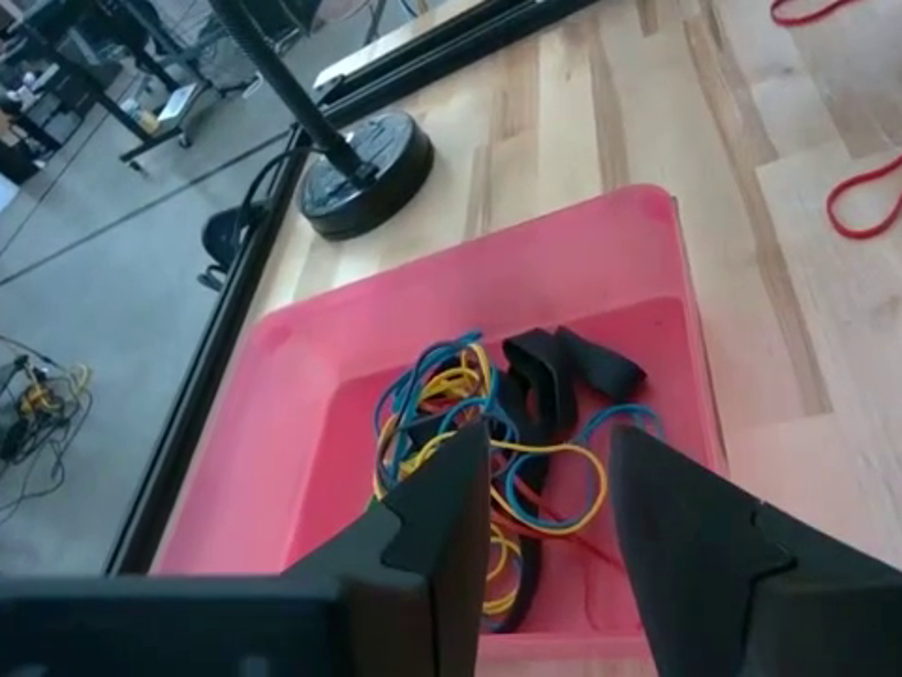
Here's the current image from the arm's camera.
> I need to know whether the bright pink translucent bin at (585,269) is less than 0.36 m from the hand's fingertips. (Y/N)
Y
